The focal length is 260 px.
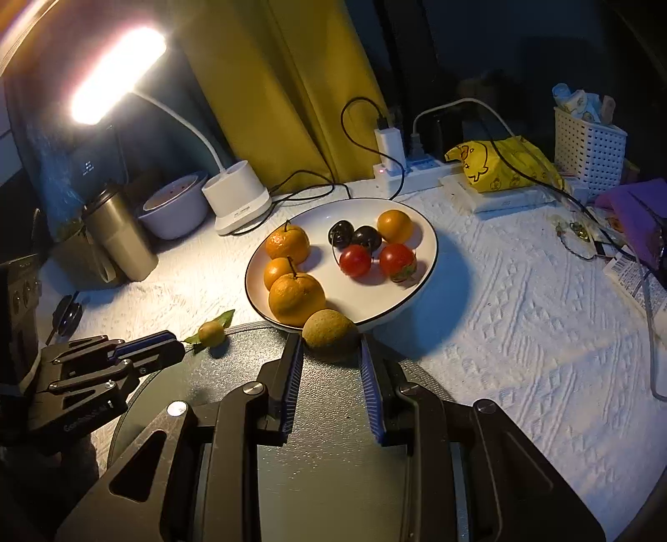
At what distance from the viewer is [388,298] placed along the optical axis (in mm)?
201

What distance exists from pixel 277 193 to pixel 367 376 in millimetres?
398

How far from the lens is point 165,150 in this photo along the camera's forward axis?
409 mm

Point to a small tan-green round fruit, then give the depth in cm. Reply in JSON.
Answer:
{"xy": [329, 334], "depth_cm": 11.3}

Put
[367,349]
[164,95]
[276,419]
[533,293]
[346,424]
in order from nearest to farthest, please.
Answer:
[276,419] < [367,349] < [346,424] < [533,293] < [164,95]

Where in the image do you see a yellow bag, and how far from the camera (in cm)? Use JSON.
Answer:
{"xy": [500, 163], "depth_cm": 21.5}

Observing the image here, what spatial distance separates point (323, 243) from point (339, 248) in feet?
0.086

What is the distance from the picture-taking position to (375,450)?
122 mm

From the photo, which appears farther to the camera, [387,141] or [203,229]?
[203,229]

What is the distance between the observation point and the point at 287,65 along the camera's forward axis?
26.7 centimetres

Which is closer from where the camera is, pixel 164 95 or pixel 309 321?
pixel 309 321

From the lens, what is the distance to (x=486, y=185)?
237 millimetres

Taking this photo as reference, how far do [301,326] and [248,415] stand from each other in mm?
119

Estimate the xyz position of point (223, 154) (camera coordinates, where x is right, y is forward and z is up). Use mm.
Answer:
(-181, 375, 199)

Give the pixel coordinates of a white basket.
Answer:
(588, 142)

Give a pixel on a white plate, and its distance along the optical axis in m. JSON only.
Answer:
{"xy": [421, 234], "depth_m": 0.221}

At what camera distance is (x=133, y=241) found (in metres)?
0.313

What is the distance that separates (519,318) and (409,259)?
10.2cm

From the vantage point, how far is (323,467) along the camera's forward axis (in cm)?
12.0

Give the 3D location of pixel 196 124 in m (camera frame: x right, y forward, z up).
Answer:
(-0.212, 0.317, 0.234)

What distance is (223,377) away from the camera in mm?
186

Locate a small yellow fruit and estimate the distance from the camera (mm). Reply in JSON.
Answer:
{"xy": [211, 332], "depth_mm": 206}
